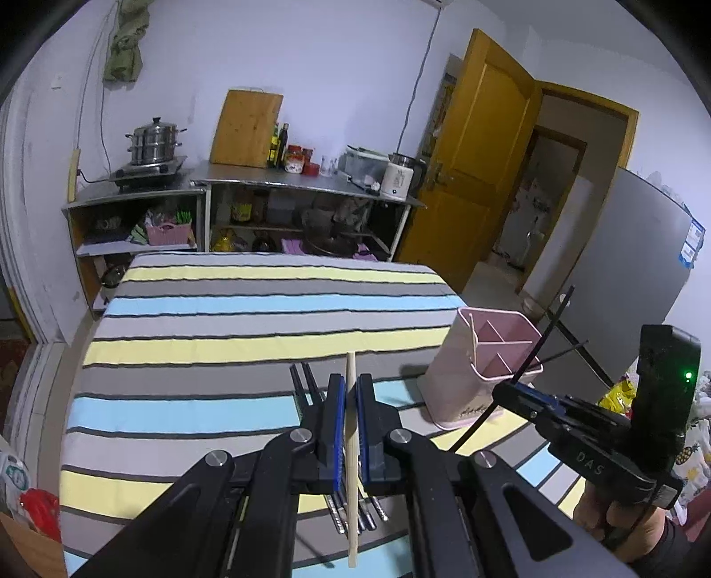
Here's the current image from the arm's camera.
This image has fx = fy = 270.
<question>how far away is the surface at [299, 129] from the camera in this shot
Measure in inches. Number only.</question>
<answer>51.1</answer>
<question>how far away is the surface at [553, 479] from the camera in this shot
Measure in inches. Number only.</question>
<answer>11.3</answer>
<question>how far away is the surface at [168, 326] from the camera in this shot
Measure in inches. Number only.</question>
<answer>13.8</answer>
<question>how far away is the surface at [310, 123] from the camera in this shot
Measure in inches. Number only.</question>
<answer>50.9</answer>
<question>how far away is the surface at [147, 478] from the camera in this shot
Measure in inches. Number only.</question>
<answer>7.2</answer>
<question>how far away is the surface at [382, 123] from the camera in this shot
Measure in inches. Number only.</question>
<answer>56.4</answer>
